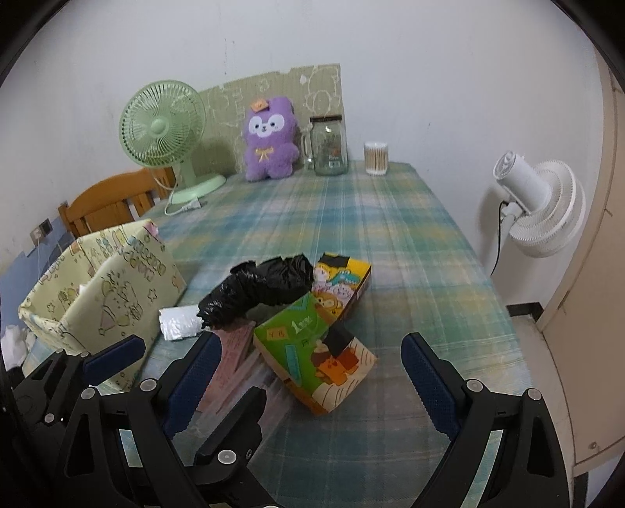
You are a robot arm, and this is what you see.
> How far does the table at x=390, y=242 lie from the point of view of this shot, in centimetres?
About 29.0 cm
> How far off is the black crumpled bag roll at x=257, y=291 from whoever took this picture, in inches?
About 7.3 in
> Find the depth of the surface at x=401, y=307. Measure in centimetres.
About 20.9 cm
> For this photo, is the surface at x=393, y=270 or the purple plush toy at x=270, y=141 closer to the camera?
The surface at x=393, y=270
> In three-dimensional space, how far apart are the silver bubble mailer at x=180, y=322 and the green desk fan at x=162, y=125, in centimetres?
About 44.2 cm
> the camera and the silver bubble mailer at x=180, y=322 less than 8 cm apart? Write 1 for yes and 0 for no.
0
